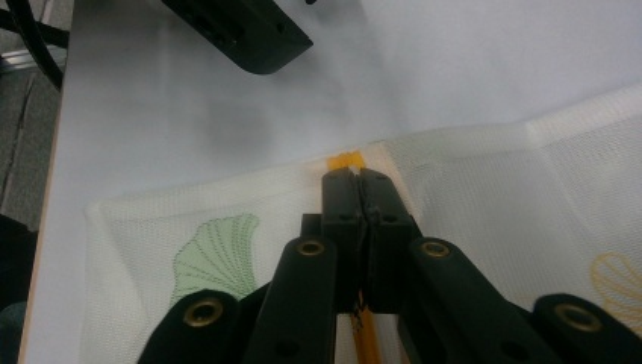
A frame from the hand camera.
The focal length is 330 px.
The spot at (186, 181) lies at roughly 125 millimeters from the camera.
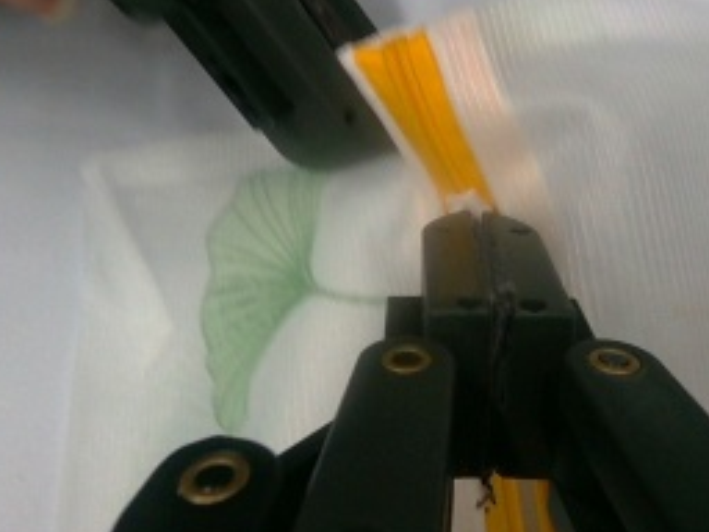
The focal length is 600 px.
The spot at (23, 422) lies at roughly 135 millimeters from the camera.
